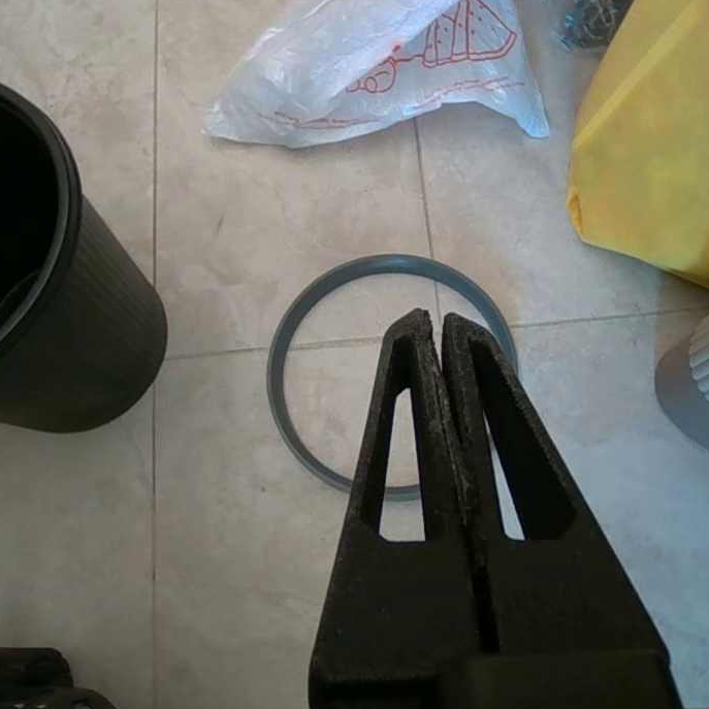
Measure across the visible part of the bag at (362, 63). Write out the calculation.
True size ≈ 31.5 cm
Endpoints: (234, 69), (527, 57)
Size in pixels = √((527 − 234)² + (69 − 57)²) = 293 px
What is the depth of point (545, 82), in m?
0.767
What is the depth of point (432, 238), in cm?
72.0
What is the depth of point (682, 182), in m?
0.579
